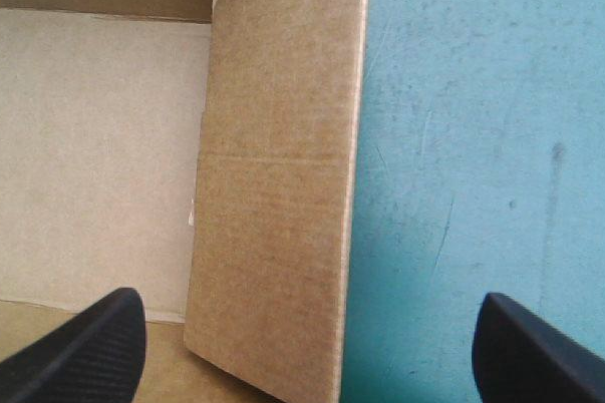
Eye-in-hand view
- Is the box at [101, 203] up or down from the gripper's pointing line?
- It's down in the gripper's frame.
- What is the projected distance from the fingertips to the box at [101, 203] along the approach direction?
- About 173 mm along the axis.
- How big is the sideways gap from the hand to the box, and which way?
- Roughly 123 mm to the left.
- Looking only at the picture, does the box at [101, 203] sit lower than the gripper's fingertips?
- No.
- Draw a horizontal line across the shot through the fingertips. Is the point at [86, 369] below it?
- Yes.
